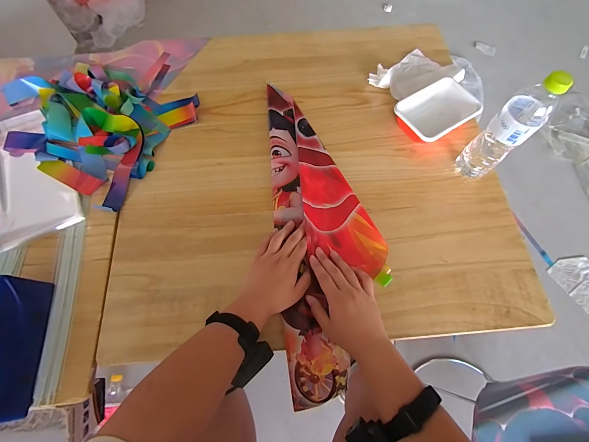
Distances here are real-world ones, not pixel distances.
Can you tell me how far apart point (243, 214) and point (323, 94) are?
0.354m

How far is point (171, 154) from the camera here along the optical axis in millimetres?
623

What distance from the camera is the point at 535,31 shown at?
1.542 m

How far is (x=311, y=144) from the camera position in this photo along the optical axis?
0.619 m

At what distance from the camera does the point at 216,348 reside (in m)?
0.361

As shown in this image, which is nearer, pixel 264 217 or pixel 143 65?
pixel 264 217

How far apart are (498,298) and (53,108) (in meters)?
0.972

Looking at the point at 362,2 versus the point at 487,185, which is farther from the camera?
the point at 362,2

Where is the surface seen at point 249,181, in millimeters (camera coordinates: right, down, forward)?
(-92, -80, 599)

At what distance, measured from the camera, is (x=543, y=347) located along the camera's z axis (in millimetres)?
950

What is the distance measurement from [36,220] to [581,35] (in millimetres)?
2424

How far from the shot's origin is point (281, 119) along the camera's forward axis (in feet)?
2.138

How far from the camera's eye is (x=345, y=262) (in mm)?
529

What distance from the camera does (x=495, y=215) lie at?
59.0cm

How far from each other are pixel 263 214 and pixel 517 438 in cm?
61.4

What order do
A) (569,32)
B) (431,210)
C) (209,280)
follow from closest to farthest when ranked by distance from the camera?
(209,280), (431,210), (569,32)

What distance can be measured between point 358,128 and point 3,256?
0.756 m

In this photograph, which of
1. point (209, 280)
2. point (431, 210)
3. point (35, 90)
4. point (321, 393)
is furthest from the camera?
point (35, 90)

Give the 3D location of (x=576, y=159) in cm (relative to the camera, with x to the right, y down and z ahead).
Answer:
(116.9, -25.3, 121.3)

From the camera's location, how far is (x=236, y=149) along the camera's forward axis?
631mm

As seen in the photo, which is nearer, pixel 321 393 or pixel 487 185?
pixel 321 393

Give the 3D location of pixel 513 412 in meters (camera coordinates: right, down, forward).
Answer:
(0.404, 0.353, 0.540)

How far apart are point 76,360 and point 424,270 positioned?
2.105 feet
